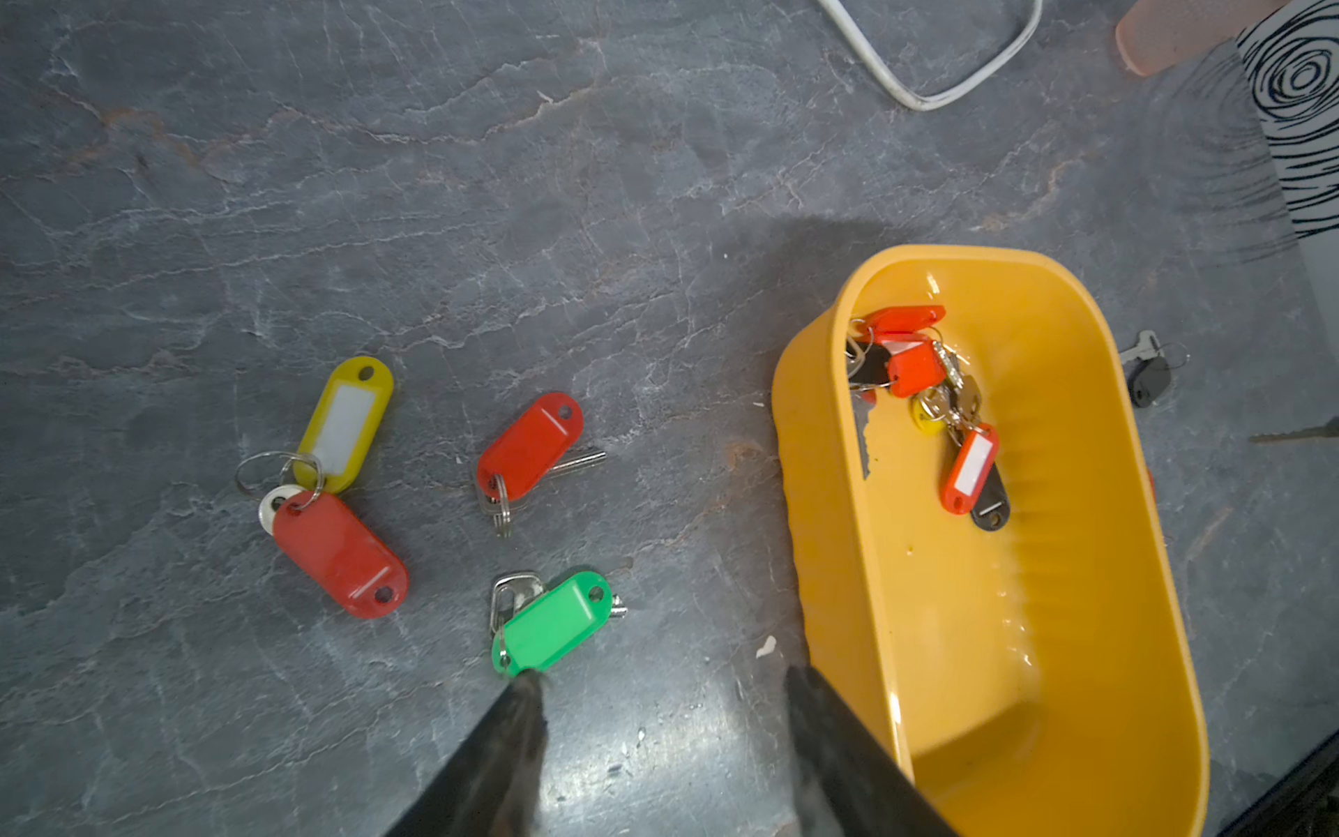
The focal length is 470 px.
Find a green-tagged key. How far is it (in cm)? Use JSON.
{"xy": [555, 620], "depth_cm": 18.1}
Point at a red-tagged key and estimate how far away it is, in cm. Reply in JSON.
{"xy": [328, 542], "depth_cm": 15.8}
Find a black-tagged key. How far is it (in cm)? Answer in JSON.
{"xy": [1151, 379], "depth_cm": 33.4}
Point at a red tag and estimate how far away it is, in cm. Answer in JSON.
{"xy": [964, 483], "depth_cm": 25.1}
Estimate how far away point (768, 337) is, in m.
0.237
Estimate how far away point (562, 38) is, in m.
0.224
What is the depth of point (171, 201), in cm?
16.5
